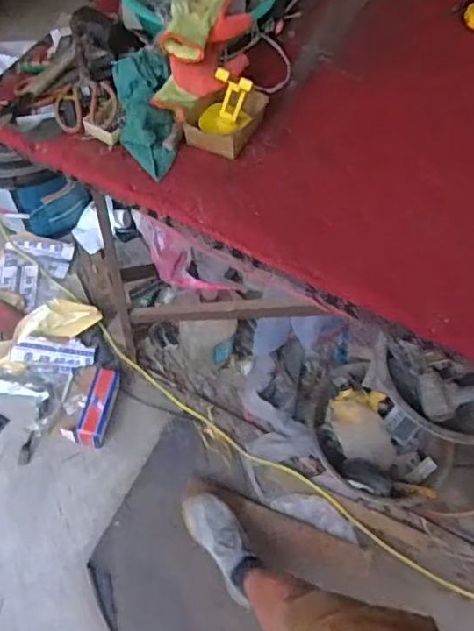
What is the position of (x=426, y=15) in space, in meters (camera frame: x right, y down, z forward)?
(0.421, -0.669, 1.281)

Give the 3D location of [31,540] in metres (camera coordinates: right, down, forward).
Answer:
(-0.518, 0.564, 1.481)

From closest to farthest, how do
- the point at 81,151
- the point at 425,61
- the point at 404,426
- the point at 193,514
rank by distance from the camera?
the point at 81,151 < the point at 425,61 < the point at 193,514 < the point at 404,426

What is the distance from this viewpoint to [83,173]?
100.2 cm

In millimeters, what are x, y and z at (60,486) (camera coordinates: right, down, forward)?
(-469, 454, 1559)

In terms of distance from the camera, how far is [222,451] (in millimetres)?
1597

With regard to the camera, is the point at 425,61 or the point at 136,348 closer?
the point at 425,61

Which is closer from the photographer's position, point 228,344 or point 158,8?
point 158,8

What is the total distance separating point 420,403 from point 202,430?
59.0 centimetres

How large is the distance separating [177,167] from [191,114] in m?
0.10

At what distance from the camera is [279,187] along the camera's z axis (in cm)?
100.8

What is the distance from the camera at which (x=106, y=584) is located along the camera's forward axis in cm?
142.8

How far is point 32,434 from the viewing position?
157.5 cm

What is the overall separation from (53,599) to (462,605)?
997 millimetres

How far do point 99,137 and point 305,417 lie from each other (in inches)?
38.08

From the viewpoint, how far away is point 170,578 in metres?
1.47

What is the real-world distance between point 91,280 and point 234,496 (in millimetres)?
786

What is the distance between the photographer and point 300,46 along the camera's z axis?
1.17 meters

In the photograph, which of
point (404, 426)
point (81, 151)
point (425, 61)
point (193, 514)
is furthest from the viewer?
point (404, 426)

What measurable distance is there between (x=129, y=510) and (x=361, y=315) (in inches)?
36.34

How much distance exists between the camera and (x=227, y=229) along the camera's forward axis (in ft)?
3.14

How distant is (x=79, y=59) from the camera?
104.1 cm
